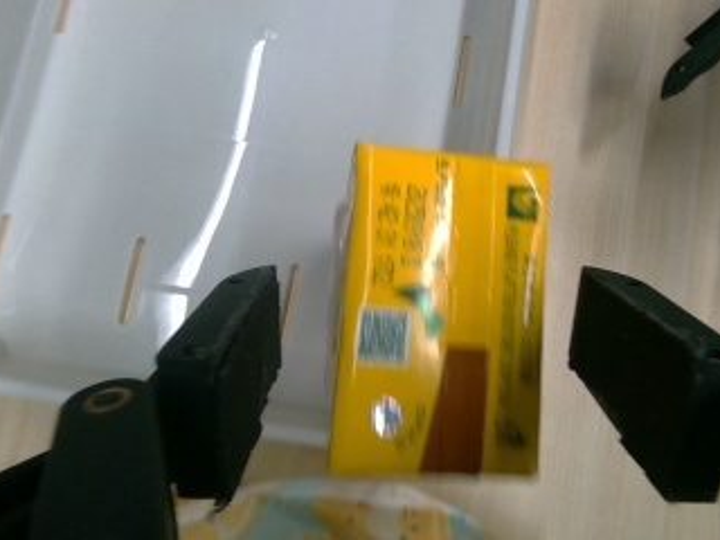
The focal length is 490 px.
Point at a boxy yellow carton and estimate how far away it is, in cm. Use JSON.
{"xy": [435, 412], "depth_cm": 9.1}
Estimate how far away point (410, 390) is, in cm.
9.1
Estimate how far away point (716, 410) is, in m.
0.07
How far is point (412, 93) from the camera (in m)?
0.22
